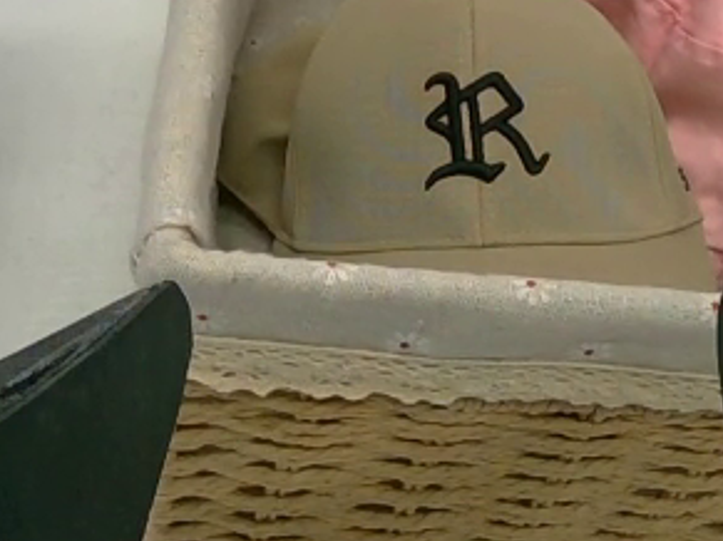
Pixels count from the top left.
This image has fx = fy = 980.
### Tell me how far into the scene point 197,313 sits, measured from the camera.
Looks like 8.9 in.

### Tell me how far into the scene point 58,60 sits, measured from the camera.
Looks like 19.2 in.

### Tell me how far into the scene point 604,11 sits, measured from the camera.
Looks like 16.9 in.

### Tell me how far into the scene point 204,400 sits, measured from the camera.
Looks like 10.4 in.

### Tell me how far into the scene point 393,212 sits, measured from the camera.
Looks like 13.4 in.

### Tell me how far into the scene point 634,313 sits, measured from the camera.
Looks like 9.1 in.

